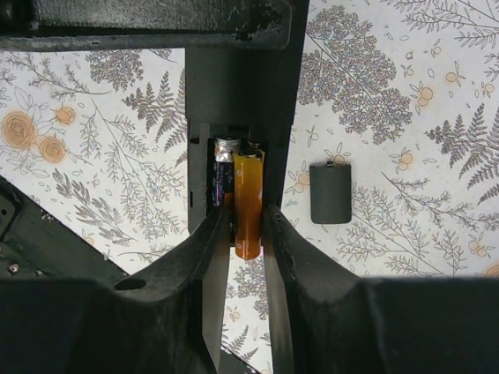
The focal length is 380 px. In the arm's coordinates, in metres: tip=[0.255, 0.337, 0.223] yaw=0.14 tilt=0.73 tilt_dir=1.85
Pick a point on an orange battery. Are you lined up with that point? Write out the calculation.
Orange battery: at (250, 158)
Spot straight below the gripper: (245, 213)
Error right in the picture: about 0.004 m
Error up in the picture: about 0.024 m
Picture right, in the arm's axes = (cos(yaw), sin(yaw)) = (cos(0.14), sin(0.14)) = (0.990, 0.140)
Picture up, in the arm's axes = (-sin(yaw), cos(yaw)) = (-0.140, 0.990)
Move = error right * picture right + error up * picture up = 0.004 * (0.990, 0.140) + 0.024 * (-0.140, 0.990) = (0.001, 0.024) m
Goal = tip + move = (0.255, 0.337) + (0.001, 0.024) = (0.256, 0.361) m
Length of the move = sqrt(0.001^2 + 0.024^2) = 0.024 m
Lined up (within 0.02 m)? 0.024 >= 0.02, so no
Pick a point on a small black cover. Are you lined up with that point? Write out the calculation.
Small black cover: at (331, 205)
Spot straight below the gripper: (245, 213)
Error right in the picture: about 0.051 m
Error up in the picture: about -0.051 m (measured parallel to the ground, though from here the point appears above the landing spot)
Picture right, in the arm's axes = (cos(yaw), sin(yaw)) = (cos(0.14), sin(0.14)) = (0.990, 0.140)
Picture up, in the arm's axes = (-sin(yaw), cos(yaw)) = (-0.140, 0.990)
Move = error right * picture right + error up * picture up = 0.051 * (0.990, 0.140) + (-0.051) * (-0.140, 0.990) = (0.058, -0.043) m
Goal = tip + move = (0.255, 0.337) + (0.058, -0.043) = (0.313, 0.294) m
Length of the move = sqrt(0.058^2 + (-0.043)^2) = 0.072 m
Lined up (within 0.02 m)? 0.072 >= 0.02, so no
